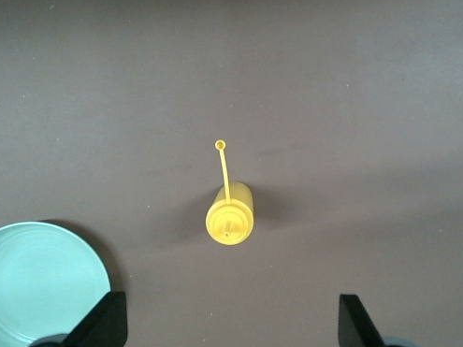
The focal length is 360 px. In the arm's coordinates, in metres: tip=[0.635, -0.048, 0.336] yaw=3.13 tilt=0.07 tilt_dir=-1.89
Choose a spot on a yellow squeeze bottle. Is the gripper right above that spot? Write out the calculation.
Yellow squeeze bottle: pixel (229, 220)
Going straight down, the gripper lands at: (242, 221)
Error right in the image ≈ -0.012 m
Error up in the image ≈ 0.002 m
Image right, in the arm's axes = (cos(yaw), sin(yaw)) = (cos(3.13), sin(3.13)) = (-1.000, 0.012)
Image up, in the arm's axes = (-sin(yaw), cos(yaw)) = (-0.012, -1.000)
Move = error right × image right + error up × image up = -0.012 × (-1.000, 0.012) + 0.002 × (-0.012, -1.000) = (0.012, -0.002) m
Goal = tip + move = (0.635, -0.048) + (0.012, -0.002) = (0.647, -0.050) m
Distance to move = √(0.012² + (-0.002)²) = 0.012 m
Lined up (within 0.02 m)? 0.012 < 0.02, so yes
